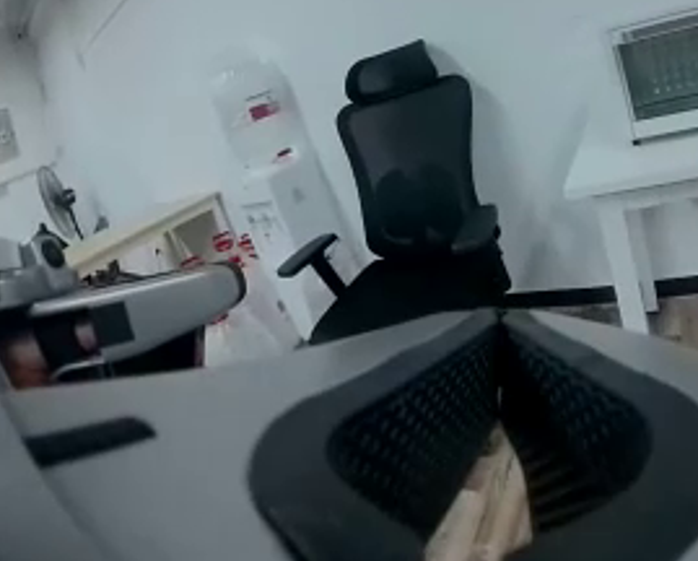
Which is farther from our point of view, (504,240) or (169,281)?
(504,240)

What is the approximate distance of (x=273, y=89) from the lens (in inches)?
64.42

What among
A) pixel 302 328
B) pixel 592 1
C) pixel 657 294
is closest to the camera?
pixel 592 1

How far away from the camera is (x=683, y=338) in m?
1.014

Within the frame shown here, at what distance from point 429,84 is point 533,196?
0.543 metres

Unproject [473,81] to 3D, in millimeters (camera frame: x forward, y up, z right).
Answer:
(1145, 644, 384)

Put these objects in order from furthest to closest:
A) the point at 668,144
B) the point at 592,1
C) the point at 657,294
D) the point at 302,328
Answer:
1. the point at 302,328
2. the point at 657,294
3. the point at 592,1
4. the point at 668,144

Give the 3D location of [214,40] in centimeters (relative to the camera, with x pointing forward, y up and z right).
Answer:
(182.2, 111.4, -76.2)

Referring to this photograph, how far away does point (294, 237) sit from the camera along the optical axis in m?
1.730

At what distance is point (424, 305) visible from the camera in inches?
45.02

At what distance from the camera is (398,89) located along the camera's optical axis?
1.244 metres

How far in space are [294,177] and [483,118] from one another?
86.3 centimetres

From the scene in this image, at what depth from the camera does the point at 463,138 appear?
3.794 feet

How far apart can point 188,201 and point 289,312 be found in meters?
1.037

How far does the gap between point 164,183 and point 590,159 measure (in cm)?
287.3

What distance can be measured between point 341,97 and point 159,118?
5.201 ft

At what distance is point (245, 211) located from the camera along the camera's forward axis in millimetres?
1833

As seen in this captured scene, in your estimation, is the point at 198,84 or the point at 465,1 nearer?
the point at 465,1

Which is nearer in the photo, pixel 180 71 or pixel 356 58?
pixel 356 58

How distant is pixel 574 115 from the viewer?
1.004m

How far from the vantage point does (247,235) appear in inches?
89.02

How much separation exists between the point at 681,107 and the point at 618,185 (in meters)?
0.222

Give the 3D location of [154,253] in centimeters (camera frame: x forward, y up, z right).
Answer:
(356.8, 14.9, -166.0)
